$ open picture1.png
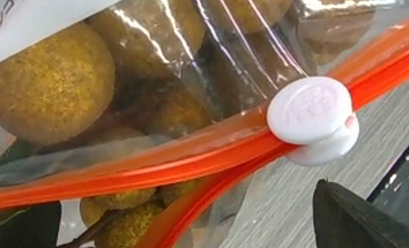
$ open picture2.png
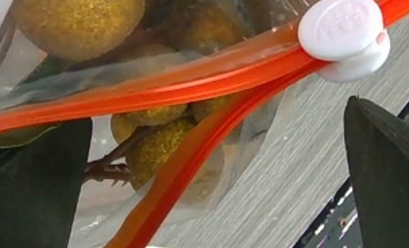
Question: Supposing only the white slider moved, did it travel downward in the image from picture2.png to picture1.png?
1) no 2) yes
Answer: 2

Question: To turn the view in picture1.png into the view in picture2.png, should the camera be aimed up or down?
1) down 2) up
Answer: 1

